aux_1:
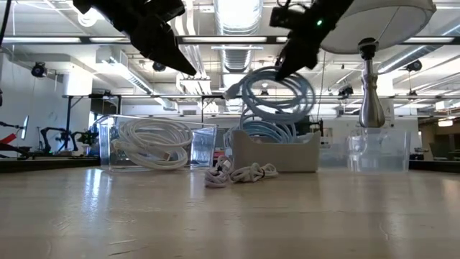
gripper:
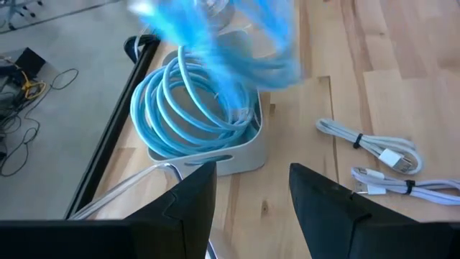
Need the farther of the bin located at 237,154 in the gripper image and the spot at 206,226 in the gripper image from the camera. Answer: the bin located at 237,154 in the gripper image
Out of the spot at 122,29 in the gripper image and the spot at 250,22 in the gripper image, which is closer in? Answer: the spot at 250,22 in the gripper image
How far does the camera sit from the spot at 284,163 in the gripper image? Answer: 29.5 centimetres
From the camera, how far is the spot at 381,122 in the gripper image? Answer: 28.2 centimetres
